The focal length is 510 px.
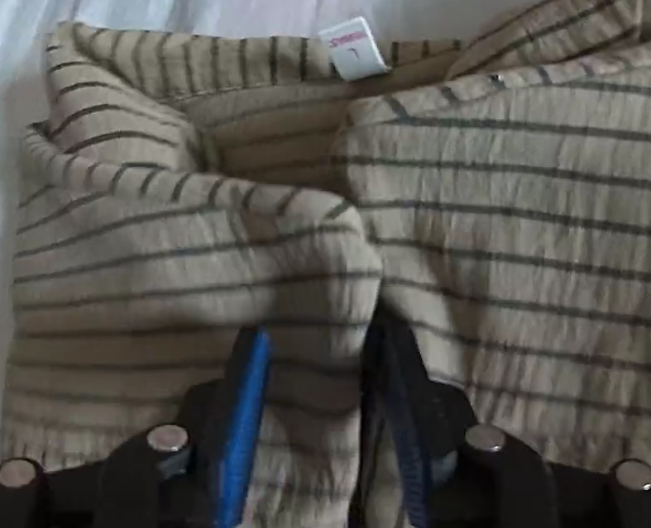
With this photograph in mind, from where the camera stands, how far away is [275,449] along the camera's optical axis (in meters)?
0.135

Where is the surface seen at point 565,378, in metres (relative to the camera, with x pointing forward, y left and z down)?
(0.117, -0.059, 0.029)

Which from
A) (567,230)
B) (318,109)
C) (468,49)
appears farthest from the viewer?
(318,109)

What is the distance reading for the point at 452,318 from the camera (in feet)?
0.430

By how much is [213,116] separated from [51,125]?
0.213 feet

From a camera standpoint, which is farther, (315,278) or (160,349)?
(160,349)

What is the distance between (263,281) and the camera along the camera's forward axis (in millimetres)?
135

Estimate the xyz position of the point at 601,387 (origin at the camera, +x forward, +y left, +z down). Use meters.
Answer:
(0.113, -0.068, 0.032)

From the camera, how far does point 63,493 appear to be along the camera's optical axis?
73 millimetres

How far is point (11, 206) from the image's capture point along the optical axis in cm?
23.7

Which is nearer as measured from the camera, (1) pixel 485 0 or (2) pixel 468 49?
(2) pixel 468 49

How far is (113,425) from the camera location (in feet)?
0.509

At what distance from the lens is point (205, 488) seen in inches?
2.98

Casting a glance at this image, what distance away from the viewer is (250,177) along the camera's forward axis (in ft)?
0.582

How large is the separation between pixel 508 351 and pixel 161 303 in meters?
0.098

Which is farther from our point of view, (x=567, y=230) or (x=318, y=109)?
(x=318, y=109)

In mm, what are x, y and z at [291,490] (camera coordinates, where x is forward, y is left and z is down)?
(131, 9, 62)

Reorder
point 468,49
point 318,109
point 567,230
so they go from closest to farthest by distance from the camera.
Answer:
1. point 567,230
2. point 468,49
3. point 318,109

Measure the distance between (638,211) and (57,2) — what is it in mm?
332

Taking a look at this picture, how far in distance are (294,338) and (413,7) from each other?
0.438ft

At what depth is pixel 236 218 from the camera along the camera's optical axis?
13.6 centimetres

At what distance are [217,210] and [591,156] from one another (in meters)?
0.099
